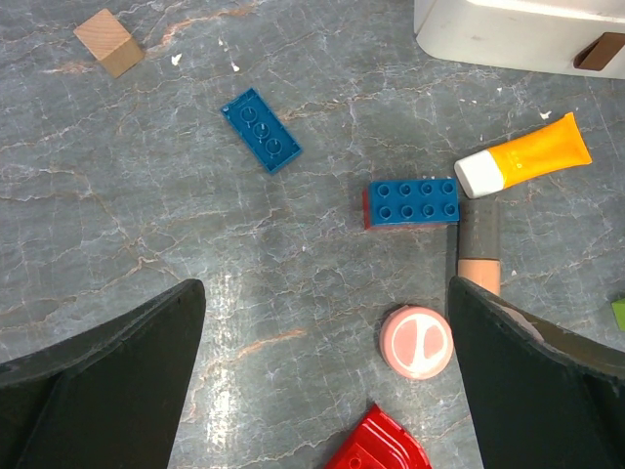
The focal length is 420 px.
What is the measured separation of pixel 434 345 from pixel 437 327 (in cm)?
1.4

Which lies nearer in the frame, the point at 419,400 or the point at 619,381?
the point at 619,381

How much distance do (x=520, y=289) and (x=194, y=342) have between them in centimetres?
29.2

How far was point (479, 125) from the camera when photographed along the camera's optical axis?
0.353m

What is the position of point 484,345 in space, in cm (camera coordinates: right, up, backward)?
(4.7, -3.0, -11.3)

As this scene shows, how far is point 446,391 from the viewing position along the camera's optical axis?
329mm

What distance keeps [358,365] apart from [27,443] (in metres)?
0.285

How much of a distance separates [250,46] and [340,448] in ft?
1.071

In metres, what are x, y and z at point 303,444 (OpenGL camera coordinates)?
(-0.007, -0.159, -0.319)

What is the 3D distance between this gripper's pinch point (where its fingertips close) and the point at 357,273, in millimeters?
188

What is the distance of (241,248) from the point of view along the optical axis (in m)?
0.331

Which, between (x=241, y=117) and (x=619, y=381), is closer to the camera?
(x=619, y=381)

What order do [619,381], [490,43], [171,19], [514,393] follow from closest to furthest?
1. [619,381]
2. [514,393]
3. [490,43]
4. [171,19]

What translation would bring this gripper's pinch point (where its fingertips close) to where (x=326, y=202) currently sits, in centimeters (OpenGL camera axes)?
(0.7, 4.4, -18.9)

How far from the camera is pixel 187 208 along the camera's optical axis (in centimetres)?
33.2

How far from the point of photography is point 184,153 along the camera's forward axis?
336 mm

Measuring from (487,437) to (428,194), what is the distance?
21.4cm

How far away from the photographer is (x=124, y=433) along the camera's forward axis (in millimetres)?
91

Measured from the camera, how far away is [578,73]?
358mm

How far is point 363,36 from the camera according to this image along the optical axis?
35.5cm

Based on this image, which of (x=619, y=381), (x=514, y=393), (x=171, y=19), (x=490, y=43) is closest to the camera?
(x=619, y=381)

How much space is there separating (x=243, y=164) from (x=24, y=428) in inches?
11.37

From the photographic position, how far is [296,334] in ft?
1.073

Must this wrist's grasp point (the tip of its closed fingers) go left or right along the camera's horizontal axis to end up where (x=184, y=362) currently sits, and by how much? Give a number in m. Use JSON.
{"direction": "left", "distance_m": 0.043}

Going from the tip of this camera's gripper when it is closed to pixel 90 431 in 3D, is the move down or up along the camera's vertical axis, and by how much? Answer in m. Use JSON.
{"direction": "down", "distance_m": 0.017}

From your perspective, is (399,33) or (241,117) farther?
(399,33)

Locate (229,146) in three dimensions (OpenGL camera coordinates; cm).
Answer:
(-6.5, 7.0, -33.9)
